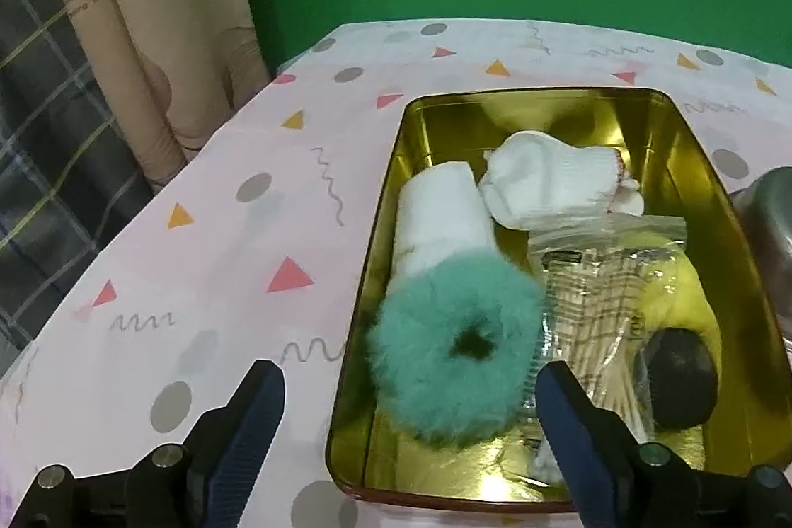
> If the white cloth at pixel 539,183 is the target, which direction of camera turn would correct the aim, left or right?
right
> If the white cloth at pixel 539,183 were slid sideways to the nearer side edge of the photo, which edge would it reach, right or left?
right
